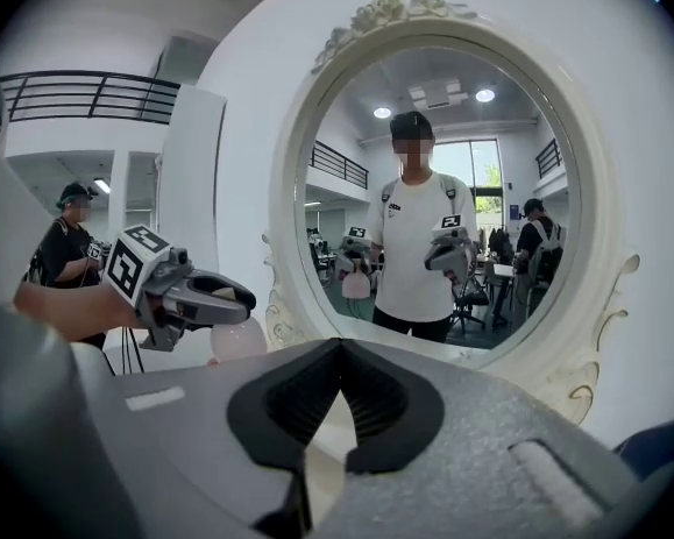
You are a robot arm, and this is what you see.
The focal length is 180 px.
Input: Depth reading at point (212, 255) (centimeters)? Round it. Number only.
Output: 73
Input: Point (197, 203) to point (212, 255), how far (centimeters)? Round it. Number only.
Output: 25
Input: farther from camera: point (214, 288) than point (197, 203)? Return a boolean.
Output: False
